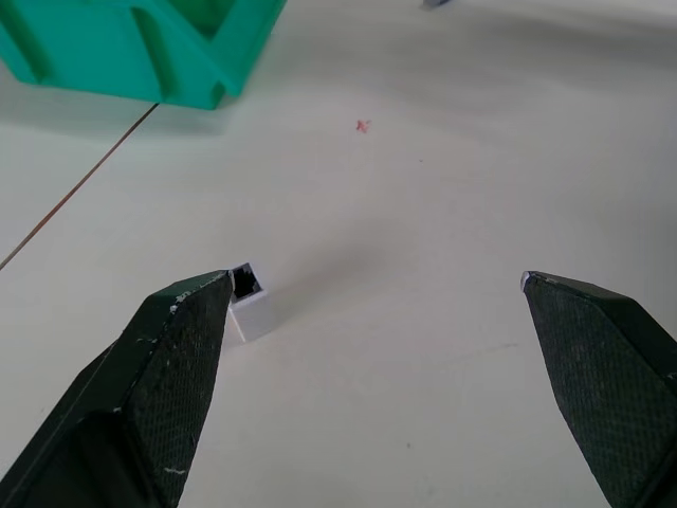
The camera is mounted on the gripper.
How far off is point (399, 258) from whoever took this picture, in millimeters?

Point (399, 258) sits about 223 millimeters away.

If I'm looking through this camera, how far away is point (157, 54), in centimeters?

Around 24.0 centimeters.

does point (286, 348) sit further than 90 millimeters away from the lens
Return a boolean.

true

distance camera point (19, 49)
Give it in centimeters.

Approximately 25.0 centimeters.

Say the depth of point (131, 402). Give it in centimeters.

I'd say 5.7 centimeters.

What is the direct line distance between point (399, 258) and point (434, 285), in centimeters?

My estimate is 2.3 centimeters.

